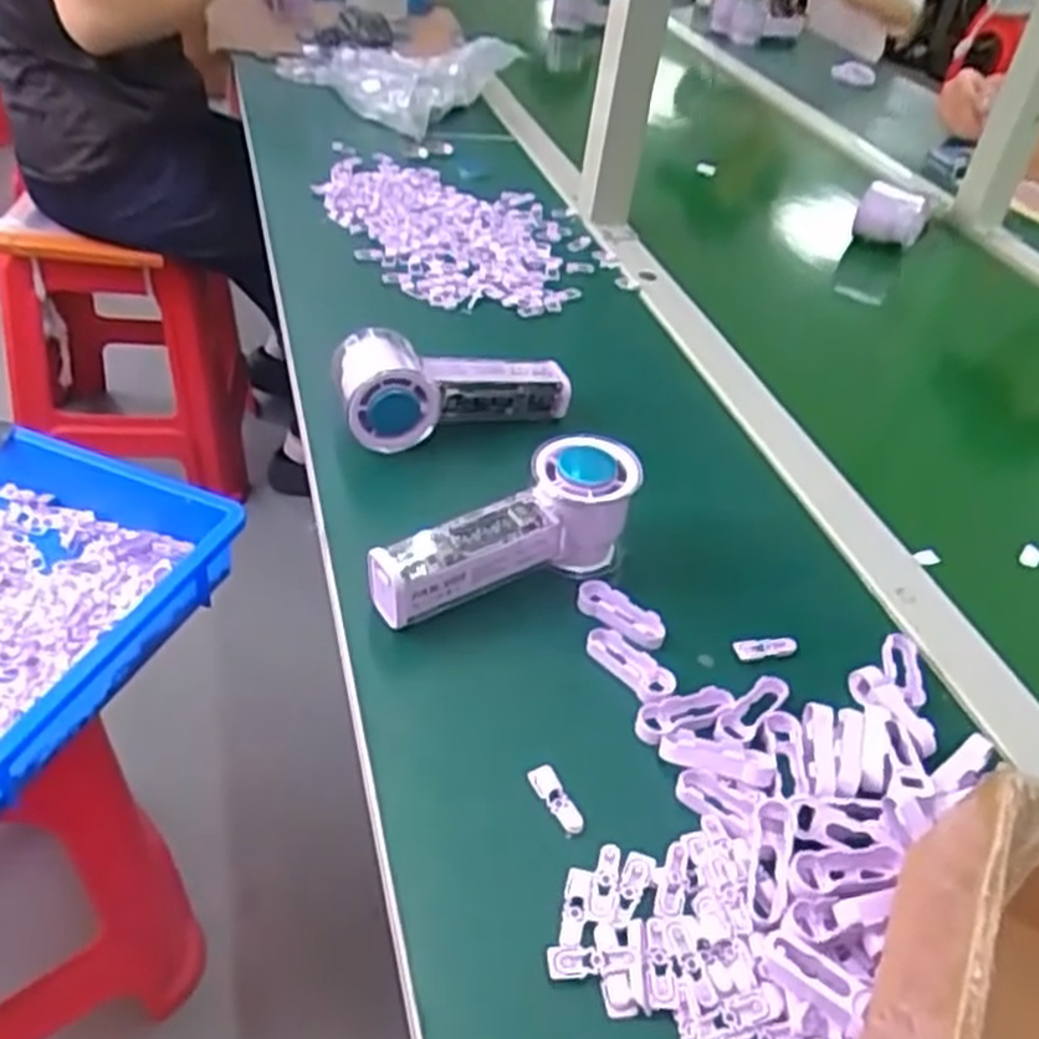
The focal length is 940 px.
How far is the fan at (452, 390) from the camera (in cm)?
62.2
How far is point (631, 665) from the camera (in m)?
0.477
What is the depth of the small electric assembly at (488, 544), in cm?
50.9
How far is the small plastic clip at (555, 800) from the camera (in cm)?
41.5
